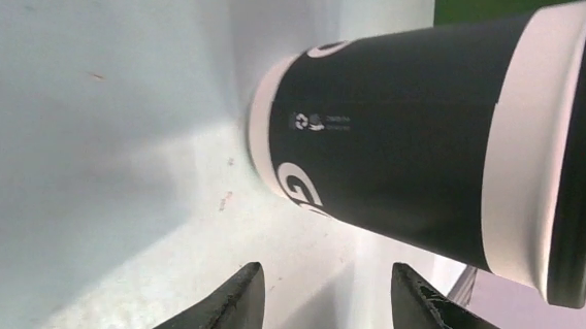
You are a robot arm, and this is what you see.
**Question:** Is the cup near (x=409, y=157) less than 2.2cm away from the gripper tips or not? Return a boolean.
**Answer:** False

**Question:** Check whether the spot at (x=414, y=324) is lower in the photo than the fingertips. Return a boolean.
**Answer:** True

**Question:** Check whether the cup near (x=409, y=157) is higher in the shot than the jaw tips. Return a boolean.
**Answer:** True

